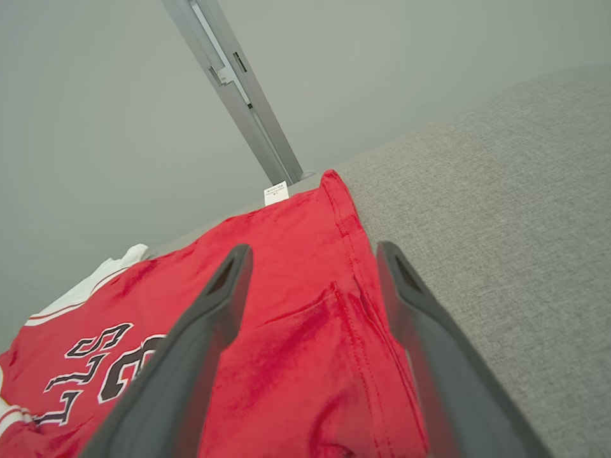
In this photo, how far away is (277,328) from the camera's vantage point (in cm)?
19.0

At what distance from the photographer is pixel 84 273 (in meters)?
0.785

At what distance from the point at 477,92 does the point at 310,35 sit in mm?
338

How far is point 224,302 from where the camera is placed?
0.272 ft

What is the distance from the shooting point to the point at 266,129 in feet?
2.046

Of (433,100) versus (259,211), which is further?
(433,100)

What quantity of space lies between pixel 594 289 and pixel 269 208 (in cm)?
24.4

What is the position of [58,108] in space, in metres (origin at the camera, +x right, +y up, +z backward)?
(-0.459, 0.224, -0.563)

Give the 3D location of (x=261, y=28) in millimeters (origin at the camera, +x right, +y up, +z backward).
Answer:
(-74, 339, -525)

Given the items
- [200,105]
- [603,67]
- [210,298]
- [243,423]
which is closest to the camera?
[210,298]

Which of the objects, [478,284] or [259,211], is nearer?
[478,284]

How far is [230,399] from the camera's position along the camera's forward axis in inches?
6.83

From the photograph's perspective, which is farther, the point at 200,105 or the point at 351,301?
the point at 200,105

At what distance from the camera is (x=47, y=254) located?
2.437ft

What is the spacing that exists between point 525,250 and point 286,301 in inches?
5.69

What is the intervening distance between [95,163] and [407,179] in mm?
633

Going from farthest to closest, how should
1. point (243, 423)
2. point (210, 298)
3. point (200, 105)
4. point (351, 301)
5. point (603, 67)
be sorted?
point (200, 105) > point (603, 67) > point (351, 301) > point (243, 423) > point (210, 298)

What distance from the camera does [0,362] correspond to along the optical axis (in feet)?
1.057

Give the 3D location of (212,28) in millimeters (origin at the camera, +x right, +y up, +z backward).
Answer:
(-156, 339, -520)

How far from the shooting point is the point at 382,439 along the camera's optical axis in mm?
129

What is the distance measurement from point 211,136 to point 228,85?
0.336 feet

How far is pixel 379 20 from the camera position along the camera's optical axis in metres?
0.527

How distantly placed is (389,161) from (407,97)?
0.357 m
